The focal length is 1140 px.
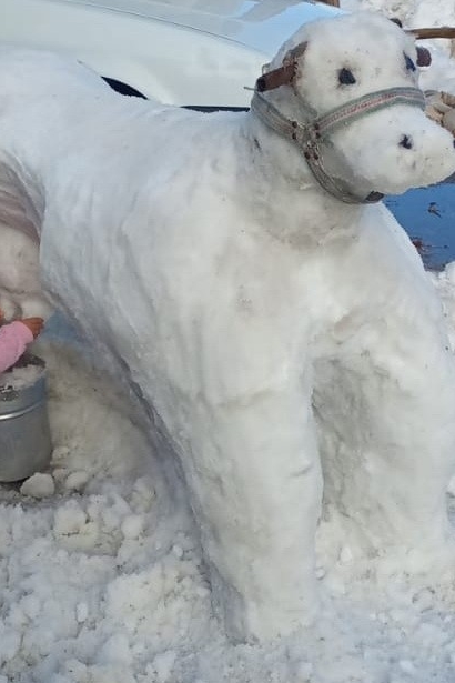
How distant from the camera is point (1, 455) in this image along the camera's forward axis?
360 centimetres

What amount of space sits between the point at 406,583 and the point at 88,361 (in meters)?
1.26

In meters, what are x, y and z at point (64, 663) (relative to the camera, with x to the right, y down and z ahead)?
(-0.40, 0.78, 2.77)

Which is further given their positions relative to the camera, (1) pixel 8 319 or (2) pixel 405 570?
(1) pixel 8 319

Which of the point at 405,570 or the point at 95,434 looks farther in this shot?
the point at 95,434

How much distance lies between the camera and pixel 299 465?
2637 mm

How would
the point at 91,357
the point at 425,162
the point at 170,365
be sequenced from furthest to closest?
1. the point at 91,357
2. the point at 170,365
3. the point at 425,162

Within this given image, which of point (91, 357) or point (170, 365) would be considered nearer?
point (170, 365)

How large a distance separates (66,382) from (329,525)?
3.87 ft

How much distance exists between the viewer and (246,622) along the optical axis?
9.08ft

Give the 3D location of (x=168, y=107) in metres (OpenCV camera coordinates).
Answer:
(-0.16, -0.64, 3.10)

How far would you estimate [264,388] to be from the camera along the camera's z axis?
2.55 metres

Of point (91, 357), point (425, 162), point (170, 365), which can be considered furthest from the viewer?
point (91, 357)

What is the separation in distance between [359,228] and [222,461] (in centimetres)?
62

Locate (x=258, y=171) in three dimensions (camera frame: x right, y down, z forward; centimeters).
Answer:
(7, -37, 247)

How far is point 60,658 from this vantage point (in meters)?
2.82

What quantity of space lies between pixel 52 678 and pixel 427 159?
1501 millimetres

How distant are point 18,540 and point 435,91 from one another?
6170 mm

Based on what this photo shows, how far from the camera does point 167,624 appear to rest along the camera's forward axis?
293cm

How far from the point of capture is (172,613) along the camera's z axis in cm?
295

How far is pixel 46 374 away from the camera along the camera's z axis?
3773 mm

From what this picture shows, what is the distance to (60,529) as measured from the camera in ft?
10.8

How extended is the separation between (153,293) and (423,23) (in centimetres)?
853
